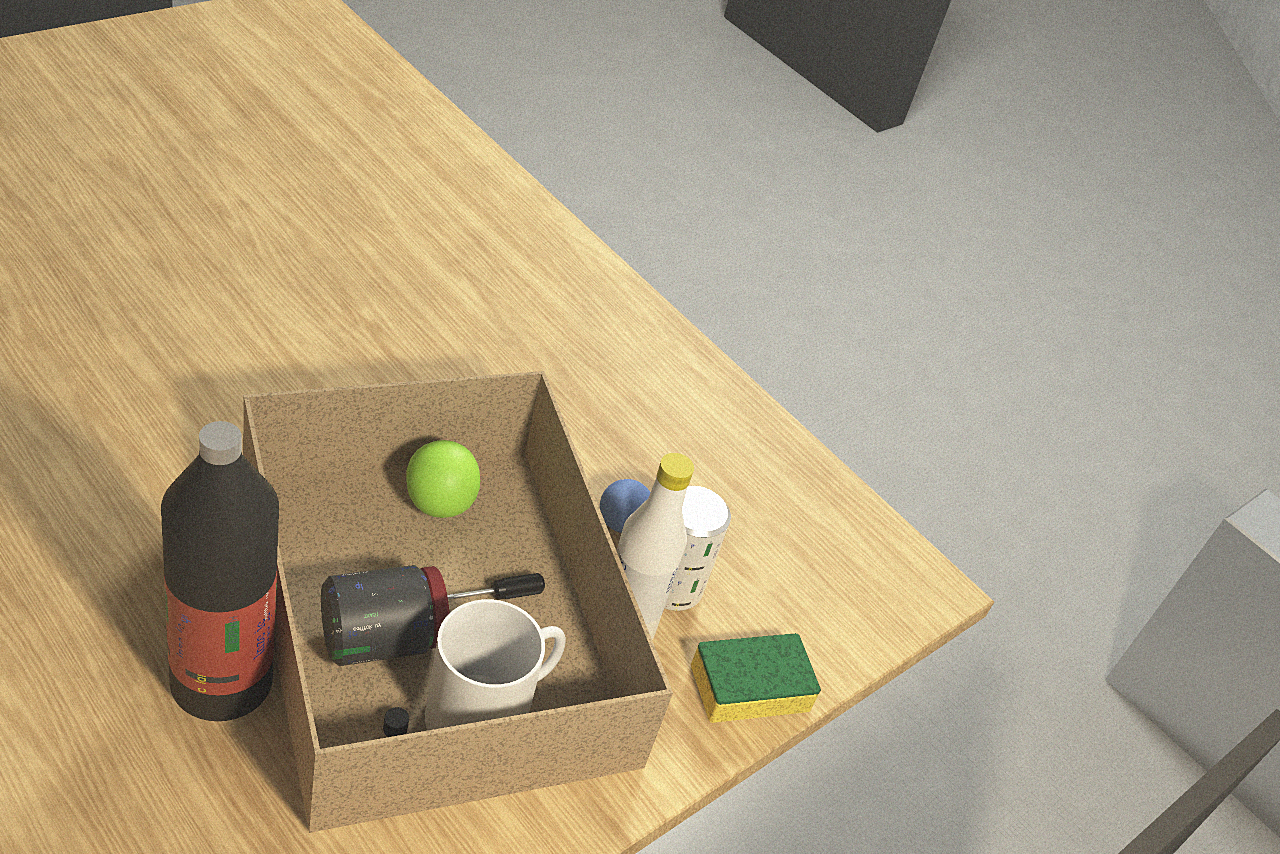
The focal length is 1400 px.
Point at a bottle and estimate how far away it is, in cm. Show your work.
Pixel: (657, 539)
Edge pixels: (622, 531), (683, 552)
Apparent size = √((683 - 622)² + (552 - 531)²) = 65 px
True size ≈ 5.9 cm
Distance = focal length · true size / apparent size = 1400 · 5.9 / 65 = 127.1 cm
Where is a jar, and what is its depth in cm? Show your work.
Pixel: (382, 613)
Edge pixels: (322, 622), (448, 606)
Apparent size = √((448 - 322)² + (622 - 606)²) = 127 px
True size ≈ 11.1 cm
Distance = focal length · true size / apparent size = 1400 · 11.1 / 127 = 122.4 cm
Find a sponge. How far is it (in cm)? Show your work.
Pixel: (754, 677)
Edge pixels: (697, 683), (813, 670)
Apparent size = √((813 - 697)² + (683 - 670)²) = 117 px
True size ≈ 11.3 cm
Distance = focal length · true size / apparent size = 1400 · 11.3 / 117 = 135.2 cm
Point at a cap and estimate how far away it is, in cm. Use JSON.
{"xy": [396, 722], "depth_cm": 122.7}
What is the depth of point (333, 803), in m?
1.140
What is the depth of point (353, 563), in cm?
136.4
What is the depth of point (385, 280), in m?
1.676
